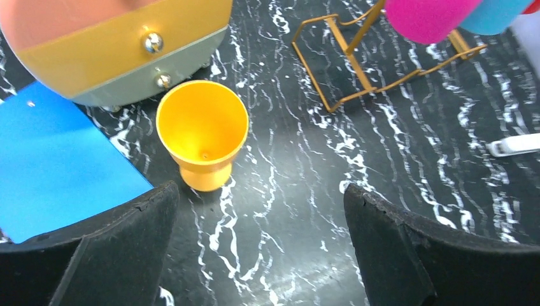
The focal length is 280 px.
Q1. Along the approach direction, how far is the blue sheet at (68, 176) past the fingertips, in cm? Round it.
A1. I'd say 13 centimetres.

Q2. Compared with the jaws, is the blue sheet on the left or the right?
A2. Left for the blue sheet.

